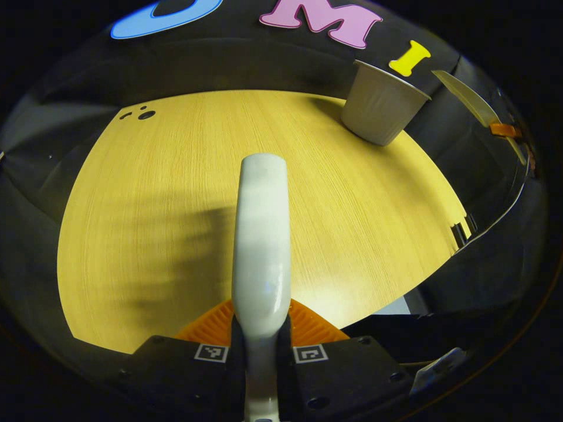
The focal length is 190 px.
Q: Which is the far one, the bin at <382, 108> or the table at <165, 204>?
A: The bin
Q: How much distance lies between the broom at <261, 234> and point <223, 232>, point to point?
A: 141 mm
Q: depth from camera for the broom at <261, 234>
A: 117 mm
Q: Can you tell how far point <232, 232> is from the camera?
A: 244 mm
